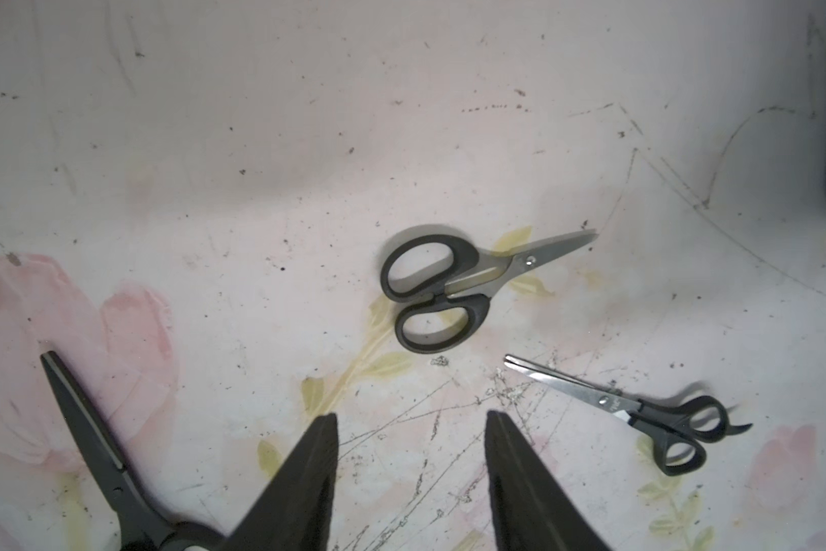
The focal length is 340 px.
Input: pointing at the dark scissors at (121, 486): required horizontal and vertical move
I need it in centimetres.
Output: For a straight-on approach to the dark scissors at (121, 486), shift the end effector 14.8 cm left and 9.5 cm down.
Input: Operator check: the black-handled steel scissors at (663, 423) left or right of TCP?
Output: Aligning the TCP with the black-handled steel scissors at (663, 423) requires a shift to the right.
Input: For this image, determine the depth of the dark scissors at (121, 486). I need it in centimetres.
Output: Measured from the camera, the dark scissors at (121, 486) are 17.4 cm away.
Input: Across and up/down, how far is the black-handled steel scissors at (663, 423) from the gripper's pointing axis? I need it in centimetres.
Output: Aligning the claw with the black-handled steel scissors at (663, 423) in the gripper's own frame takes 15.4 cm right and 10.0 cm down.
